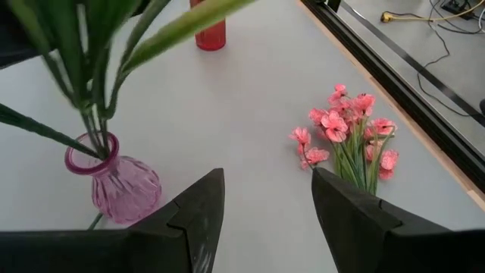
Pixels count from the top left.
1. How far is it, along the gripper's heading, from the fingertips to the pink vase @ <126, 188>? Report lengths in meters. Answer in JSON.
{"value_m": 0.082}
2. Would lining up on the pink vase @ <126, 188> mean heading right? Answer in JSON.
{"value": false}
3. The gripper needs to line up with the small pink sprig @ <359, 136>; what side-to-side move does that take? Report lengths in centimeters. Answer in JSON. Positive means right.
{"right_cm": 12.7}
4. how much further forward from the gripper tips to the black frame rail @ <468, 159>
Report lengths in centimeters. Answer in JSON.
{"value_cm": 17.3}
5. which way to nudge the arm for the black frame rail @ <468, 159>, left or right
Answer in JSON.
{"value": "right"}
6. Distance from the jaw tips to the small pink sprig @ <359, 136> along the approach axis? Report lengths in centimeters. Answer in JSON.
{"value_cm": 18.3}
